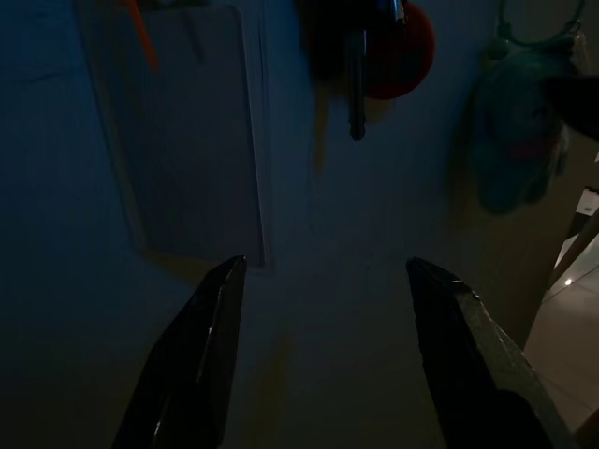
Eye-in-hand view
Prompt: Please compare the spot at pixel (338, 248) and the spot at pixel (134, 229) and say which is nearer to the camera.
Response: the spot at pixel (134, 229)

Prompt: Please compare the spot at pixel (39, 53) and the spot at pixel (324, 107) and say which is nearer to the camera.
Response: the spot at pixel (39, 53)

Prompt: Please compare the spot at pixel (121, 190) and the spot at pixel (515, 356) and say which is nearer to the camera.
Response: the spot at pixel (515, 356)

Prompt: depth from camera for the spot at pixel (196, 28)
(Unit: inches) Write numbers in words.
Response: five inches

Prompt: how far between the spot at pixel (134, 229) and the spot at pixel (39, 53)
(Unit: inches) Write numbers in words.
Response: three inches

